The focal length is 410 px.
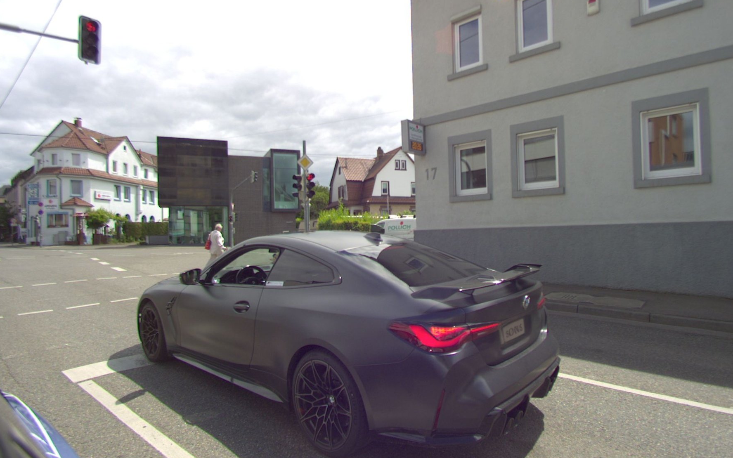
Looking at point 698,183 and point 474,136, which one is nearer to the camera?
point 698,183

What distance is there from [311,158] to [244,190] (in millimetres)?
26535

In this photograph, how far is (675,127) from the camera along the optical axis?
430 inches

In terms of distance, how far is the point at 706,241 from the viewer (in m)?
7.20

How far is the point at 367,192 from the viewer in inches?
1817

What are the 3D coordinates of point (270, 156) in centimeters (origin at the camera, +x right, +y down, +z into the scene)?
(-963, -708, 4141)

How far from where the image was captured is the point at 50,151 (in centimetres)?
4387

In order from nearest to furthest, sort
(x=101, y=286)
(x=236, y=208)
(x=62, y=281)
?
1. (x=101, y=286)
2. (x=62, y=281)
3. (x=236, y=208)

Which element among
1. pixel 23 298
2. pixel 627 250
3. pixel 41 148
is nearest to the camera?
pixel 627 250

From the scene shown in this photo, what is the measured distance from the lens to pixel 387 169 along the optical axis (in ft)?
152

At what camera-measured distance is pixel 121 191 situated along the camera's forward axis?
5010cm

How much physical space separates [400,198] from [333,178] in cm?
968

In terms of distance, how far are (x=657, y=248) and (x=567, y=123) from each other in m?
2.98

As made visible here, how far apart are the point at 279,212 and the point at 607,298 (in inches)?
1439

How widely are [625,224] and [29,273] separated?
55.8 feet

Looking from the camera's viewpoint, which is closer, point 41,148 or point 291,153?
point 291,153

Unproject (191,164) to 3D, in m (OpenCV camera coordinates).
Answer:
(-16.39, -5.91, 38.47)

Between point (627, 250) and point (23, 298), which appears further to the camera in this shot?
point (23, 298)

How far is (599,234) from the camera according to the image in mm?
8285

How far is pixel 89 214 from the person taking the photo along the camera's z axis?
147 feet

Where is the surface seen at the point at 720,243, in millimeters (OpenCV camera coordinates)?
(6114, 237, 7087)

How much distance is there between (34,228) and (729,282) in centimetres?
5957

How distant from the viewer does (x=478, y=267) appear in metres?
3.53
